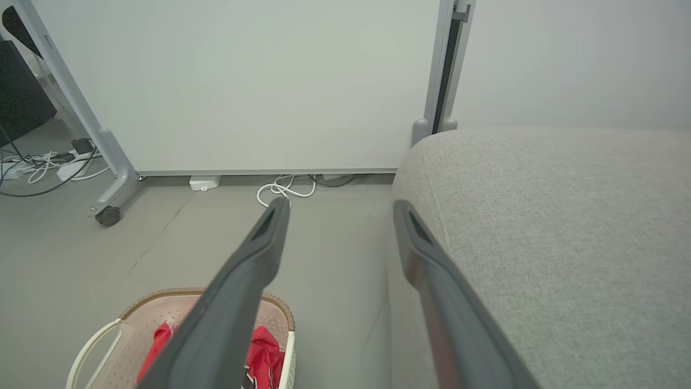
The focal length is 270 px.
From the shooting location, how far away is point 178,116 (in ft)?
2.420

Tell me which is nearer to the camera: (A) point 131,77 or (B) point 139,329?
(B) point 139,329

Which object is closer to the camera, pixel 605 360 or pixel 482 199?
pixel 605 360

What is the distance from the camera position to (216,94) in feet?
2.272

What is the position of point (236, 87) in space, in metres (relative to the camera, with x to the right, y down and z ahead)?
(-0.276, -0.275, 0.677)

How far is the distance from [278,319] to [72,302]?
56.4 centimetres

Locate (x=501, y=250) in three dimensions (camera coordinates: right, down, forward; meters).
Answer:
(0.139, 0.050, 0.229)

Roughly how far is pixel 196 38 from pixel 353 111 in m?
0.414

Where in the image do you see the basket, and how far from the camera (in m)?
(135, 319), 0.414 m

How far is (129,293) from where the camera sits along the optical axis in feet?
1.977

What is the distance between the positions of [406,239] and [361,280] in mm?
556

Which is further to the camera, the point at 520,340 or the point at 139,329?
the point at 139,329

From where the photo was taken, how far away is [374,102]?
683mm

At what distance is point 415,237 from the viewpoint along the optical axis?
0.083 m

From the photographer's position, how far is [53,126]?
1.504 metres

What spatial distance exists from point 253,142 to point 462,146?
0.600m

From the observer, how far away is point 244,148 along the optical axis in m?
0.794

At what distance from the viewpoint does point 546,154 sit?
0.324m
